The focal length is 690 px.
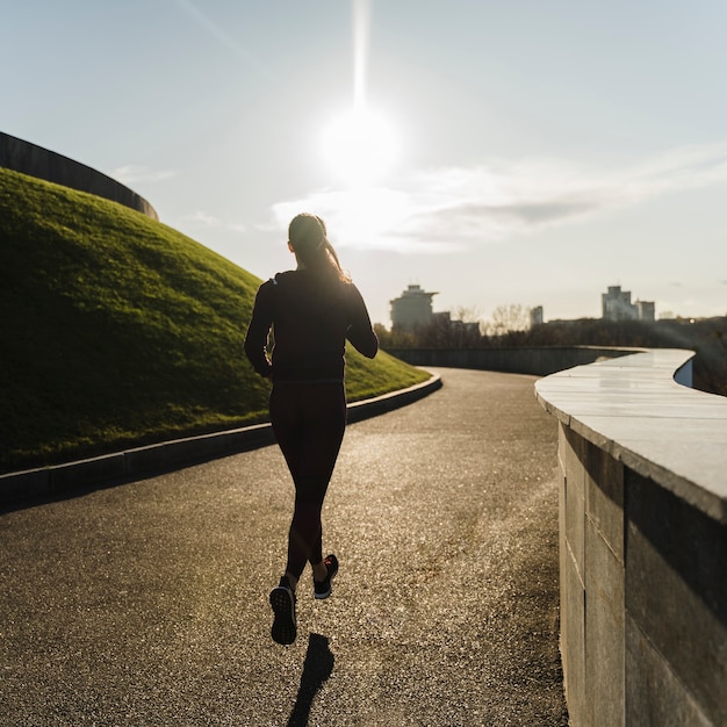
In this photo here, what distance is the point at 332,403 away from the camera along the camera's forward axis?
3812 millimetres

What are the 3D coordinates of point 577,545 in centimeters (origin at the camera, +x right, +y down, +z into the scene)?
(88, 75, 285)

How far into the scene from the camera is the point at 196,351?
14664mm

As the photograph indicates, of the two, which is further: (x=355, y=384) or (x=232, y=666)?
(x=355, y=384)

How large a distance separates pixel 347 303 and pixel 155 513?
361 centimetres

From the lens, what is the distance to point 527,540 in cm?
545

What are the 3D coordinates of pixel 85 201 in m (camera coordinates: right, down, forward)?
(-8.18, -4.76, 20.41)

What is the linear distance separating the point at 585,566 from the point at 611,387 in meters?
1.89

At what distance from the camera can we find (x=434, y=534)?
5.64 m

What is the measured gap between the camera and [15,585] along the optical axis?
4.62m

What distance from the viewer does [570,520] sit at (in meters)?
3.14

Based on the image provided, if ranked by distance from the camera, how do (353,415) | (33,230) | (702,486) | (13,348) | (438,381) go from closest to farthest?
(702,486) → (13,348) → (353,415) → (33,230) → (438,381)

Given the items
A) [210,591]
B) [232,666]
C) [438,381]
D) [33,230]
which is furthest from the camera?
[438,381]

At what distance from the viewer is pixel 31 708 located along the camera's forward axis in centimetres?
305

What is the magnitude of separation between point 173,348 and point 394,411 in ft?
16.1

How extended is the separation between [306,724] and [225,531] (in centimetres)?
307

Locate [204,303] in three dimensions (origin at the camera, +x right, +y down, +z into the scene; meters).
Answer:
(-4.08, -1.54, 17.88)

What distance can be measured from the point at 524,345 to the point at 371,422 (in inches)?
1118

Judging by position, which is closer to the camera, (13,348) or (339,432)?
(339,432)

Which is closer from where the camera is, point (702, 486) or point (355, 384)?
point (702, 486)

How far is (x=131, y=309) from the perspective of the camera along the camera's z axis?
49.2 ft

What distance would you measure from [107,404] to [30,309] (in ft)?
11.5

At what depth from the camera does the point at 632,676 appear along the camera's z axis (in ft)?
6.00
